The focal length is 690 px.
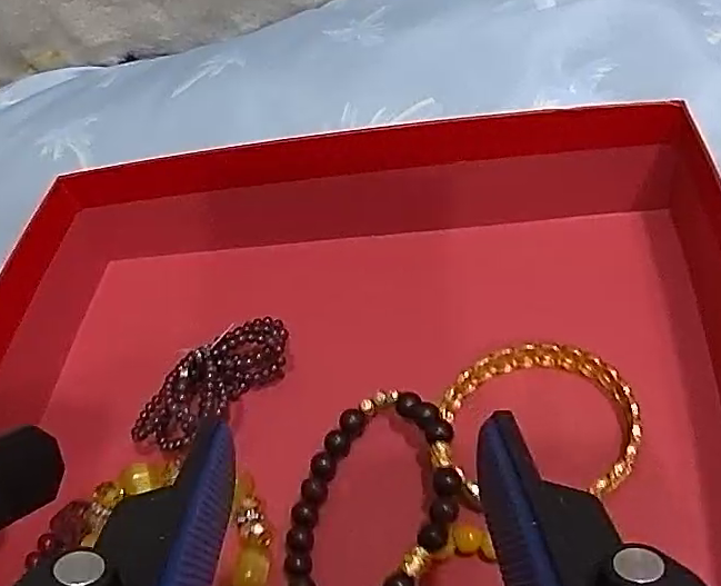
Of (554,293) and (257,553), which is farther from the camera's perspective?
(554,293)

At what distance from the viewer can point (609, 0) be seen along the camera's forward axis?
10.82 inches

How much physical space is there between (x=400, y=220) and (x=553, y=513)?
0.559 ft

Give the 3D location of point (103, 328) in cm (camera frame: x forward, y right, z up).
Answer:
(25.8, -10.1, -1.5)

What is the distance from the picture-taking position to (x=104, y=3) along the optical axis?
394 millimetres

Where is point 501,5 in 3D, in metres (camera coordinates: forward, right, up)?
(0.294, 0.066, 0.132)

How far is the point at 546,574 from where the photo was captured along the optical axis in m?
0.080

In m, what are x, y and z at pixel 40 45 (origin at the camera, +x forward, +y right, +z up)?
(0.423, -0.224, 0.172)

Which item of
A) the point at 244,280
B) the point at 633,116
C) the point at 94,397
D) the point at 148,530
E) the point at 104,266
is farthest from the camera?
the point at 104,266

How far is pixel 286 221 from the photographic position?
25.8 centimetres

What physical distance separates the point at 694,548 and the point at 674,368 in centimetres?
5.8

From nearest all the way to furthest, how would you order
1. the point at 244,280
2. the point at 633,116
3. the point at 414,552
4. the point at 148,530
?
the point at 148,530 < the point at 414,552 < the point at 633,116 < the point at 244,280

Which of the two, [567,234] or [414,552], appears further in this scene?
[567,234]

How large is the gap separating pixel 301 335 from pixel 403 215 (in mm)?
57

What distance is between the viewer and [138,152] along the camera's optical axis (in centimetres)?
32.0

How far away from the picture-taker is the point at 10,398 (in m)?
0.219

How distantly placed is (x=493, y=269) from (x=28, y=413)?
0.571ft

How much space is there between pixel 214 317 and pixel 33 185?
152 millimetres

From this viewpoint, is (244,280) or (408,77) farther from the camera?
(408,77)

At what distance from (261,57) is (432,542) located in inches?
10.18

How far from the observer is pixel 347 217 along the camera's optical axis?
25.3cm

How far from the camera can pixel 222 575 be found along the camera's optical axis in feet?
0.595

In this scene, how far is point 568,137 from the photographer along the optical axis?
0.217m
